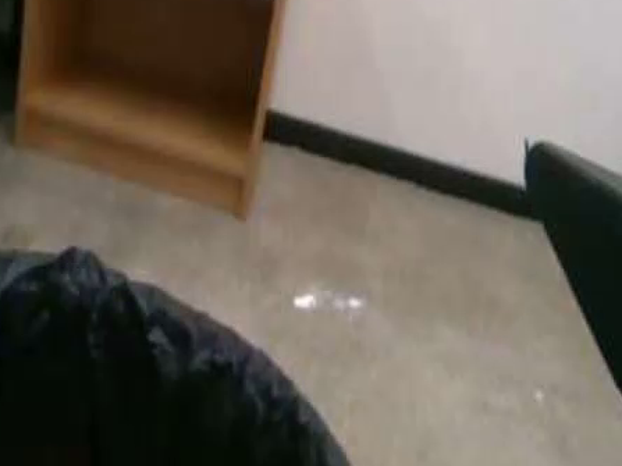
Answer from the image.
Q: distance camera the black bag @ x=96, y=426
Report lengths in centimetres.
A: 34.3 centimetres
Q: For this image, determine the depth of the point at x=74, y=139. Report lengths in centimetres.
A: 106.9 centimetres
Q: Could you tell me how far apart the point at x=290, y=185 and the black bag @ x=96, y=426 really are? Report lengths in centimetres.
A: 91.3 centimetres
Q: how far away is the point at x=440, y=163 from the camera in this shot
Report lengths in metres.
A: 1.399 metres
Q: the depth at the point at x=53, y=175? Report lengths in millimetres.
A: 1024 millimetres
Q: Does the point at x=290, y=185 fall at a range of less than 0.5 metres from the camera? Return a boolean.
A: false
